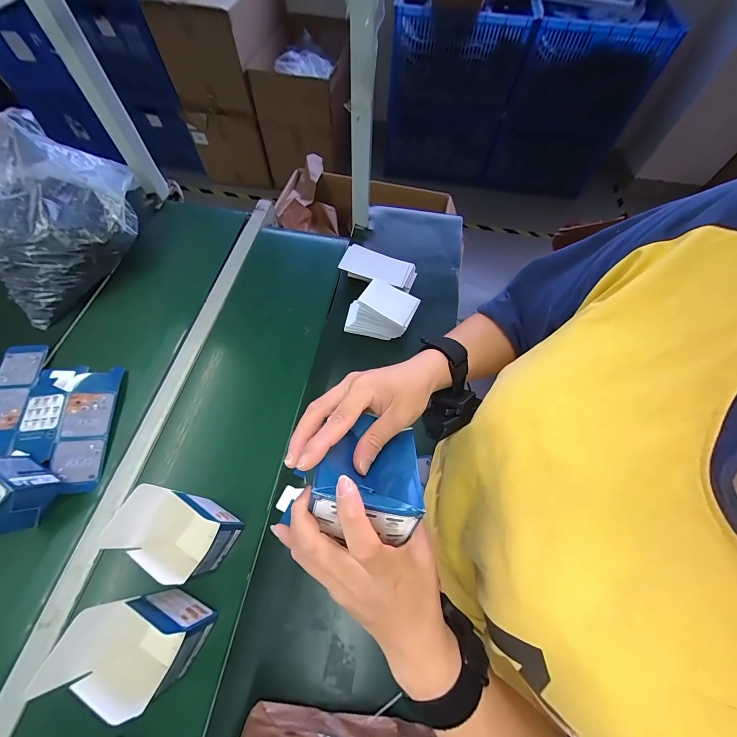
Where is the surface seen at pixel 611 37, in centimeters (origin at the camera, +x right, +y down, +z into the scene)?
(99.1, -135.2, 128.1)

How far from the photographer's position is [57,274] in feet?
2.095

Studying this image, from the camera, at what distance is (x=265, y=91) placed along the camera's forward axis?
1359mm

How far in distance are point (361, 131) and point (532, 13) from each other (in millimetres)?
1366

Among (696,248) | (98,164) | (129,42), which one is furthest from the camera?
(129,42)

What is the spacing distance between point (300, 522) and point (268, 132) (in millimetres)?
1855

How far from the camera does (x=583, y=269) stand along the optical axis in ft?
0.883

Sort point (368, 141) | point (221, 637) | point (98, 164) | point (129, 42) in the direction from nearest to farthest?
point (221, 637) → point (368, 141) → point (98, 164) → point (129, 42)

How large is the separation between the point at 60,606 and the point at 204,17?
174.2cm

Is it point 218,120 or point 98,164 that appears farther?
point 218,120

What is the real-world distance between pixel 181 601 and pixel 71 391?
0.430 m

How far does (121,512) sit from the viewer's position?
39.4 centimetres

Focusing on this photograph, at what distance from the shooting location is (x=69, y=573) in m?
0.489

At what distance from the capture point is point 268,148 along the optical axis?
1.581 metres

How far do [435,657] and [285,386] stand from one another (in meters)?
0.543

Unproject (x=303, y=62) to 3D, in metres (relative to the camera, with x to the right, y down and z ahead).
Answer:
(-0.288, -1.356, 1.389)

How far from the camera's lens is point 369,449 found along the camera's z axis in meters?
0.254

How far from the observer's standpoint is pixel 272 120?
4.794 ft

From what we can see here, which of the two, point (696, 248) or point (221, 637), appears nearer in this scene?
point (696, 248)

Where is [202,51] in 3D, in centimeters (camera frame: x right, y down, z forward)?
(-64.2, -122.6, 121.6)

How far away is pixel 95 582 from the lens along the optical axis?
1.622ft

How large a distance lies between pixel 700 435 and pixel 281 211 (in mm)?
1186

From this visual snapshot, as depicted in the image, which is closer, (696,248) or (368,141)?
(696,248)
